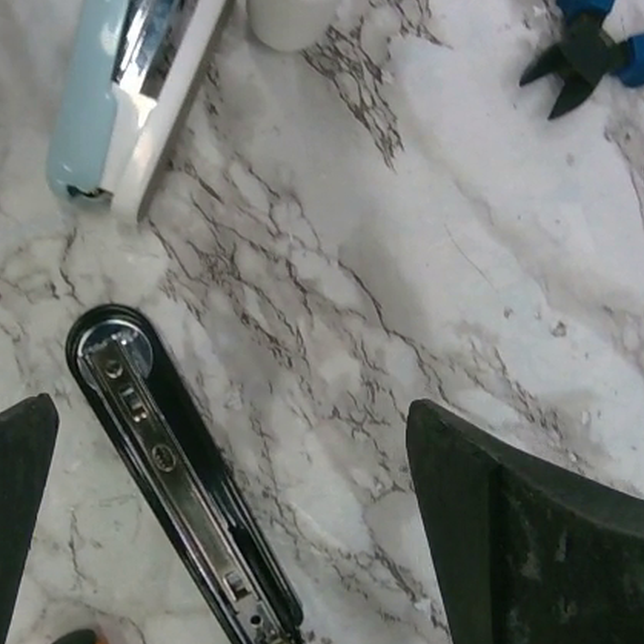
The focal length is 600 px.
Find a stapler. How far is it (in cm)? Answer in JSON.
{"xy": [151, 25], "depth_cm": 21.8}
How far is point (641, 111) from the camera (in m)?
0.266
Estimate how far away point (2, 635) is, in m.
0.119
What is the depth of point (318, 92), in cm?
25.0
